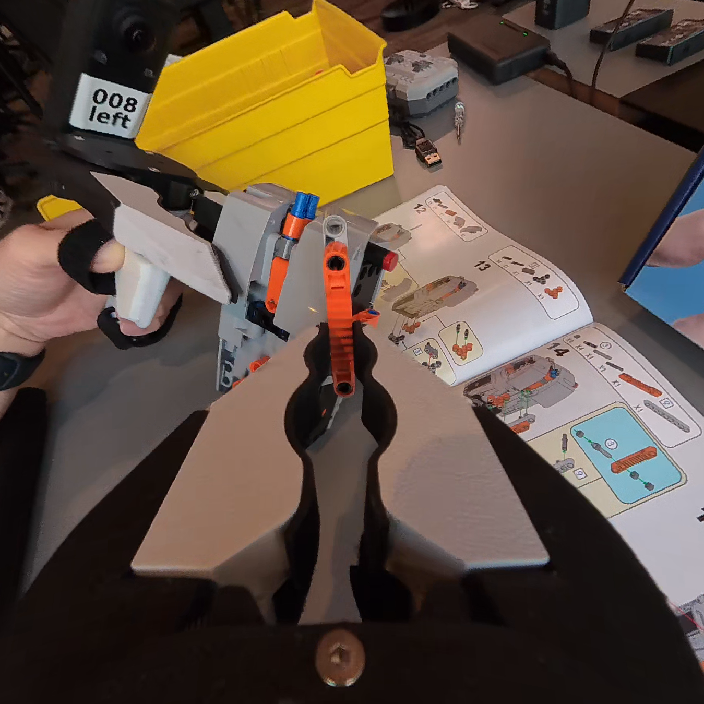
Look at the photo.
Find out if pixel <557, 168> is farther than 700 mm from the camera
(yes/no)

No.

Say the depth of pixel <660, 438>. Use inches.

About 7.4 in.

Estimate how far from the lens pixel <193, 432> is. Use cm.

About 8.9 cm.

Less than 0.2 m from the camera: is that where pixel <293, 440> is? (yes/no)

Yes.

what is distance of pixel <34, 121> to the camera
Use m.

About 3.402 m.

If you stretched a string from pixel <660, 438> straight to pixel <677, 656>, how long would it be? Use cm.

About 16.6 cm.

